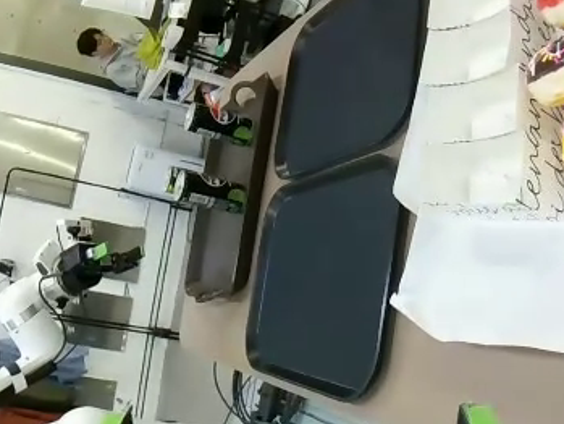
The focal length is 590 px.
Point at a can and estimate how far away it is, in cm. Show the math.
Position in the image: (193, 188)
Endpoints: (170, 182), (244, 200)
Span in pixels = √((244 - 170)² + (200 - 182)²) = 76 px
True span ≈ 12.8 cm
Distance from the camera = focal length · true span / span in pixels = 590 · 12.8 / 76 = 99.4 cm
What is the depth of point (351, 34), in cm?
75.2
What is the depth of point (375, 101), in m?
0.662
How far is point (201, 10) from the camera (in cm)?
295.9
